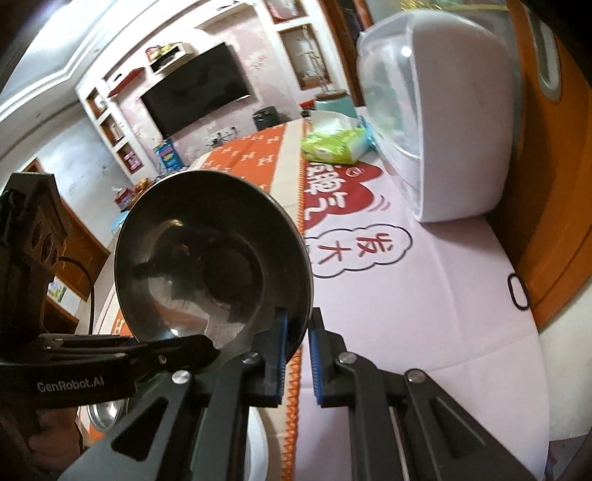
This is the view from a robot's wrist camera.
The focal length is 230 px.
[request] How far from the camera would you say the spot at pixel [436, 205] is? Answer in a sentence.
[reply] From the lens, the spot at pixel [436, 205] is about 22.3 centimetres away.
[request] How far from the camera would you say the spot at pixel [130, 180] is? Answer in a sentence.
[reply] From the lens, the spot at pixel [130, 180] is about 223.1 centimetres away.
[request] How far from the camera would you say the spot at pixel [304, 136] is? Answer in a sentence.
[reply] From the lens, the spot at pixel [304, 136] is about 64.4 centimetres away.
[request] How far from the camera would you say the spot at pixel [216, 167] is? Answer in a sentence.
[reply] From the lens, the spot at pixel [216, 167] is about 71.9 centimetres away.
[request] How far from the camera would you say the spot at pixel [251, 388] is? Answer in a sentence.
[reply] From the lens, the spot at pixel [251, 388] is about 6.7 centimetres away.
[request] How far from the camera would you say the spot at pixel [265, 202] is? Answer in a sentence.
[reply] From the lens, the spot at pixel [265, 202] is about 12.1 centimetres away.
